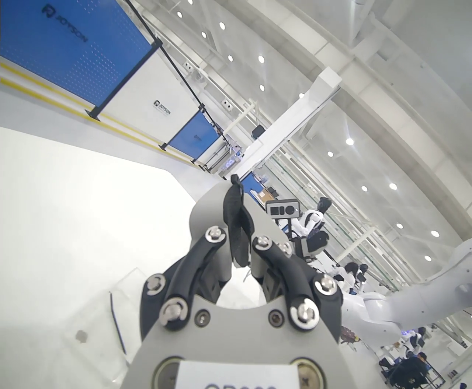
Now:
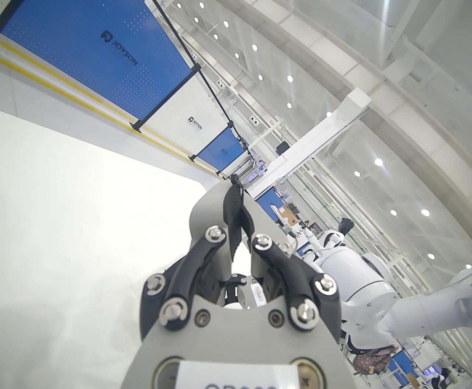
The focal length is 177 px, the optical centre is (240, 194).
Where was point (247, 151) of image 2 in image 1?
[222, 137]
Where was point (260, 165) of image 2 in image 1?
[237, 151]
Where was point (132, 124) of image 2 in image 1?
[89, 112]
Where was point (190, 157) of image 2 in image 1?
[161, 146]
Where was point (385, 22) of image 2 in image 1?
[354, 0]
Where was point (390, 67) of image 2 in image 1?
[359, 46]
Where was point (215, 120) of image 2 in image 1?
[185, 104]
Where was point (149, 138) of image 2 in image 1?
[110, 126]
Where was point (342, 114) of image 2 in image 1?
[314, 95]
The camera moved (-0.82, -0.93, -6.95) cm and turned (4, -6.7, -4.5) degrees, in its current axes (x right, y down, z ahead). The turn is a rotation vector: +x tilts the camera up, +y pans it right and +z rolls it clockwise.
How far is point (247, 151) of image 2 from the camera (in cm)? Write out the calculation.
Same point in image 1: (222, 137)
Lens distortion: small
With the camera's turn undone = (222, 137) rotated by (-4, 6.7, 4.5) degrees = (247, 150)
Parallax in y = 150 − 151 = -1 px, too small to triangulate
Depth by eye ≈ 484.0 cm
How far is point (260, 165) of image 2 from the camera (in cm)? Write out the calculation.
Same point in image 1: (237, 151)
Lens distortion: small
With the camera's turn undone = (237, 151) rotated by (-4, 6.7, 4.5) degrees = (261, 164)
Parallax in x = 261 − 260 = 1 px, too small to triangulate
Depth by eye ≈ 558.1 cm
